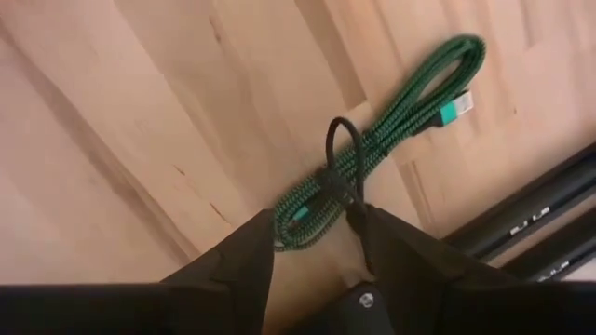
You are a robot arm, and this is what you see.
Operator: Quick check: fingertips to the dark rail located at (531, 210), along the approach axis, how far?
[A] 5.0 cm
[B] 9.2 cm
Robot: B
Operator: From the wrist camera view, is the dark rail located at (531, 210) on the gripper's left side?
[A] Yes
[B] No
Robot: B
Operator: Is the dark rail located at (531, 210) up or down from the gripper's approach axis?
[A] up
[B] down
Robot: B
